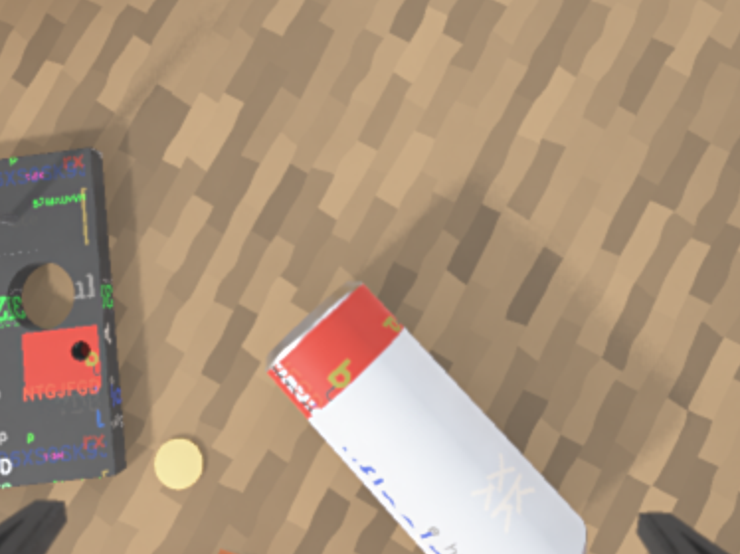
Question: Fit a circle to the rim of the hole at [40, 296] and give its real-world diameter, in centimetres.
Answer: 3 cm

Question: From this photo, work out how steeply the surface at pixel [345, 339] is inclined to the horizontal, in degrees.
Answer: 18 degrees

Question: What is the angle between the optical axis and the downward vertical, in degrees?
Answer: 1 degree

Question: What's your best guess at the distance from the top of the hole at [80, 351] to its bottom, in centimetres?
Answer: 1 cm

